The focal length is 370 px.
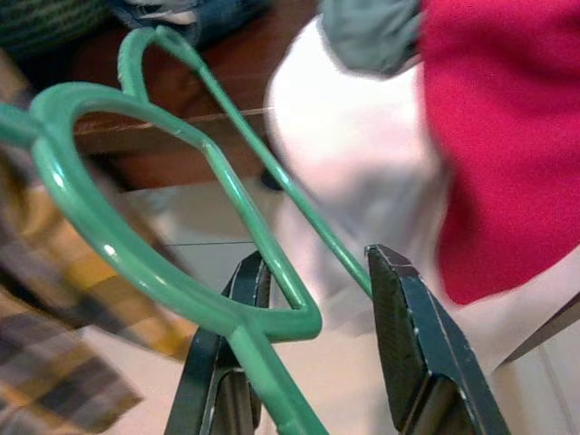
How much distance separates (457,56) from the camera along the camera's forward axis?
0.504 feet

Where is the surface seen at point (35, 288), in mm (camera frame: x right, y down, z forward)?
(-205, 58, 291)

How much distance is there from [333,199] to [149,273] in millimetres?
166

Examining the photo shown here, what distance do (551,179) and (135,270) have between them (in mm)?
150

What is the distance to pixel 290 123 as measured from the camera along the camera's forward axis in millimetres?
218

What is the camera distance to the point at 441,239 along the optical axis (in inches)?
7.89

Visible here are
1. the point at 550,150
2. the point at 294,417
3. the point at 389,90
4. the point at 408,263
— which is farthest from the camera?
the point at 389,90

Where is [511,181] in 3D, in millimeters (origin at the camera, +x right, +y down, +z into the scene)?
(86, -14, 147)

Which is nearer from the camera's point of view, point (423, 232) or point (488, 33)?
point (488, 33)

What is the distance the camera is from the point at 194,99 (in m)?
0.247

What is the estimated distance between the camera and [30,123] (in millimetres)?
61

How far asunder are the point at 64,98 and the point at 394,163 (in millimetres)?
155

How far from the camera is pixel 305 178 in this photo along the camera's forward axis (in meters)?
0.219

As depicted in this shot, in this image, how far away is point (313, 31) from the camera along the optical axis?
0.780 feet

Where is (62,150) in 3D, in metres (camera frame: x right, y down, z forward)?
(-0.039, -0.011, 0.061)

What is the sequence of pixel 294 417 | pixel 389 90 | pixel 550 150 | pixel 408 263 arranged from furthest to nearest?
pixel 389 90 > pixel 550 150 > pixel 408 263 > pixel 294 417

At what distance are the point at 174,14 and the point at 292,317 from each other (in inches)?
10.26

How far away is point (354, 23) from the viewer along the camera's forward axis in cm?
21.0

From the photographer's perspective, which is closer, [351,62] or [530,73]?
[530,73]

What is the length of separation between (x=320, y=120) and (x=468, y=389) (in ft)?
0.563

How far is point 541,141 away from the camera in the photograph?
0.139m

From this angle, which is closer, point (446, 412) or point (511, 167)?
point (446, 412)

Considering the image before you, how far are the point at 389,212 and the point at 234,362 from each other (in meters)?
0.154
